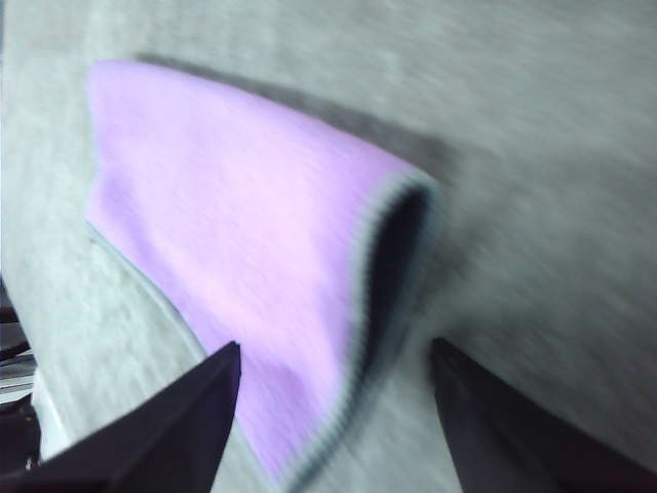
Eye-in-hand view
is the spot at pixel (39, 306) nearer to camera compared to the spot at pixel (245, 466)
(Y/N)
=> N
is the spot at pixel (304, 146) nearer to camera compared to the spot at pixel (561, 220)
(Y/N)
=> N
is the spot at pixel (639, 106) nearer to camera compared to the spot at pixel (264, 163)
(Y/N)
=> Y
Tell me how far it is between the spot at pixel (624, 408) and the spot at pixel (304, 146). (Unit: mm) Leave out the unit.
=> 106
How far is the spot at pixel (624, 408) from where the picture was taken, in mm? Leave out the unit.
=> 92
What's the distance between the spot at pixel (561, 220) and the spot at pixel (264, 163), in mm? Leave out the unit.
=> 98
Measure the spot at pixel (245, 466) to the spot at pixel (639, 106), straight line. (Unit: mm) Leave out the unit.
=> 182
